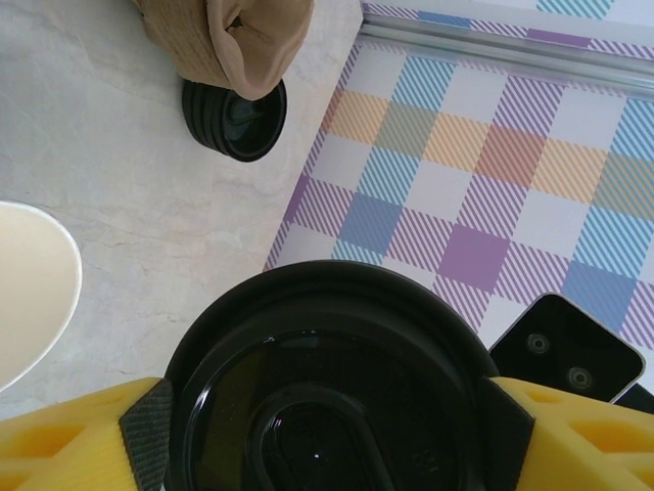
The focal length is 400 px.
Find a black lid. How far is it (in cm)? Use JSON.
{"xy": [328, 375], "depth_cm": 8.5}
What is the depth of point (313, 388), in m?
0.084
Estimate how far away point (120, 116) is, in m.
0.304
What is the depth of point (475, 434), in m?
0.084
